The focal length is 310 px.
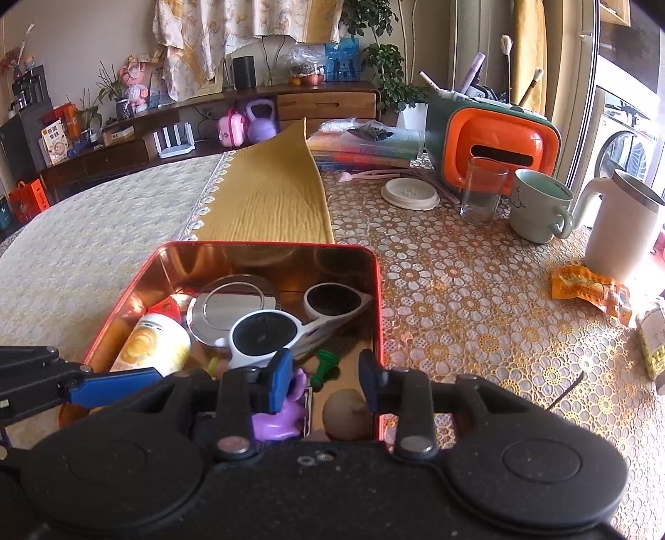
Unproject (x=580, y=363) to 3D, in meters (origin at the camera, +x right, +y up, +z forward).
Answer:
(0.230, -0.072, 0.204)

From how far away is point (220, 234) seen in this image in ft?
1.172

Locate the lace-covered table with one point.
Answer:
(478,312)

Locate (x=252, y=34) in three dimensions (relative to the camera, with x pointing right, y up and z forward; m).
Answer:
(-0.400, 1.340, 1.233)

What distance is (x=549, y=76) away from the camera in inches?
34.20

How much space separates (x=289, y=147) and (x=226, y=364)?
0.422 metres

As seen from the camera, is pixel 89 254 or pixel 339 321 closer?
pixel 339 321

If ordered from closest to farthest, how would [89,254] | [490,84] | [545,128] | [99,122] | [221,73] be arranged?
[545,128]
[89,254]
[490,84]
[221,73]
[99,122]

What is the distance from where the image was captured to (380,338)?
6.38 inches

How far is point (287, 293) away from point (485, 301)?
183mm

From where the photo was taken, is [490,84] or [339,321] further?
[490,84]

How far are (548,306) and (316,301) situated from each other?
235 mm

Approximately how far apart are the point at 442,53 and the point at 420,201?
149.2cm

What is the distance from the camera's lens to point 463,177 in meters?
0.379

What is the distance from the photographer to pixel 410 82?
1.363 m

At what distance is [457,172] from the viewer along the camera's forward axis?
378 millimetres

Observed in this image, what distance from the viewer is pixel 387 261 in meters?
0.313

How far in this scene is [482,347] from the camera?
0.752 feet
